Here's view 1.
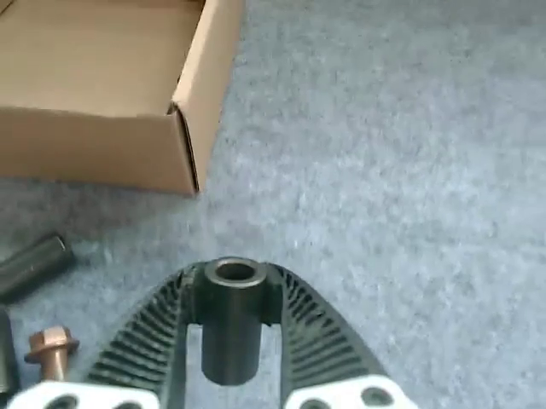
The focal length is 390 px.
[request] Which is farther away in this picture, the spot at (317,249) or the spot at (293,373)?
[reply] The spot at (317,249) sits farther back.
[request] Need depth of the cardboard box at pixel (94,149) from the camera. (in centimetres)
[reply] The depth is 18.1 cm.
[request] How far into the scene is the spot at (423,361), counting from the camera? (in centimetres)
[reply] Approximately 17.0 cm.
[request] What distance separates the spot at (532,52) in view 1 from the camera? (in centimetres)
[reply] 28.9 cm, roughly.
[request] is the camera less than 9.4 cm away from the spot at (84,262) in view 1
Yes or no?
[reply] no
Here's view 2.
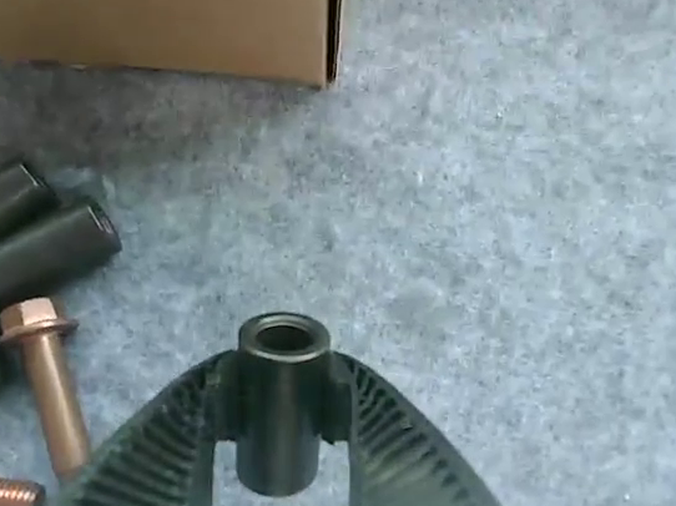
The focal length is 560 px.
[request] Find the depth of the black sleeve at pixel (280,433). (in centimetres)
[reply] Approximately 11.0 cm.
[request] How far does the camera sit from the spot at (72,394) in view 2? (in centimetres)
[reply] Estimated at 14.6 cm.
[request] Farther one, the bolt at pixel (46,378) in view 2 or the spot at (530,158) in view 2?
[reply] It's the spot at (530,158) in view 2.
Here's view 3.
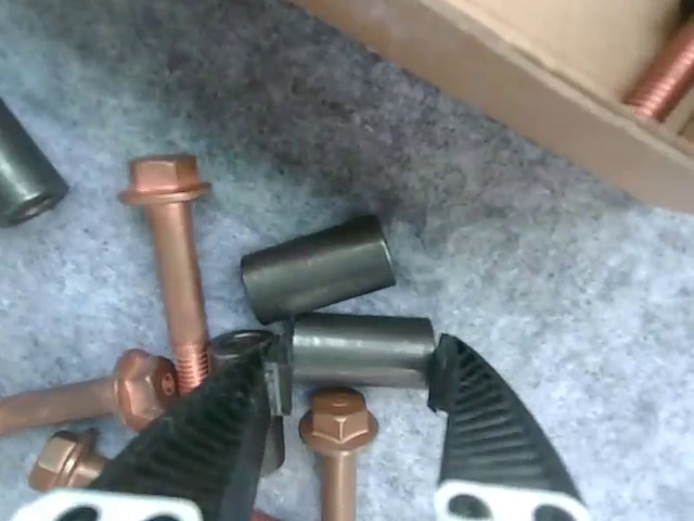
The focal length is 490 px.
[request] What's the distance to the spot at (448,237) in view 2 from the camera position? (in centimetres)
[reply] Roughly 16.8 cm.
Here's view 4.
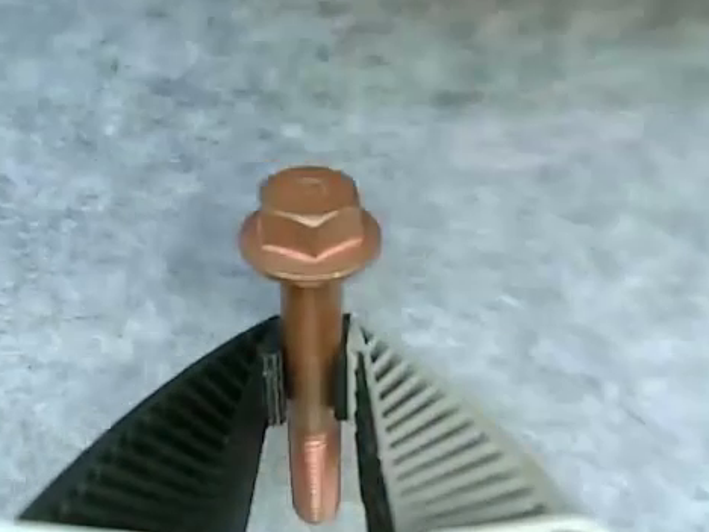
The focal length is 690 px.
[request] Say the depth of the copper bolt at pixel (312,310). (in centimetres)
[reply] I'd estimate 10.5 cm.
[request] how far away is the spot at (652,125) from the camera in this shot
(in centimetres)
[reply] Depth: 10.5 cm.
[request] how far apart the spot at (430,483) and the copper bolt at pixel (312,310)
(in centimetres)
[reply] Just about 3.1 cm.
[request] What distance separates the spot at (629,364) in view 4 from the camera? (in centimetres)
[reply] Close to 13.1 cm.
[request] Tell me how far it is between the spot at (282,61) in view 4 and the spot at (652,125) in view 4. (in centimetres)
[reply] Roughly 5.6 cm in a straight line.
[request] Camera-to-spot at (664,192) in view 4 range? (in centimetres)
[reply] It's roughly 11.2 cm from the lens.
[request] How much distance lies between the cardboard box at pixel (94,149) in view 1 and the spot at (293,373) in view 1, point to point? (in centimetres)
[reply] About 14.4 cm.
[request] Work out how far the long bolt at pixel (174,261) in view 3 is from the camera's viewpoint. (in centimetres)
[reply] I'd estimate 11.8 cm.
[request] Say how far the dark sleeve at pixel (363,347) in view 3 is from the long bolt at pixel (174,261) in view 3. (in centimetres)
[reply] Just about 5.0 cm.
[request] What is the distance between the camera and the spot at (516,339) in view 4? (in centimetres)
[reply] That's 12.6 cm.
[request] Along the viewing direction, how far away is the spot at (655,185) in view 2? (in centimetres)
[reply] Close to 17.4 cm.
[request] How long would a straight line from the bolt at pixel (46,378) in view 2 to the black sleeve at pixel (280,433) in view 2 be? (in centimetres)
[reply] Roughly 7.0 cm.
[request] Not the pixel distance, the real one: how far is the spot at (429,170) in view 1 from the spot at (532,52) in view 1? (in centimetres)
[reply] approx 15.3 cm
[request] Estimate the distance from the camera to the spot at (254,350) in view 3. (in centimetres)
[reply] Approximately 11.3 cm.
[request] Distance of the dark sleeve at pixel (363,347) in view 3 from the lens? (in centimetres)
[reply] About 11.4 cm from the camera.
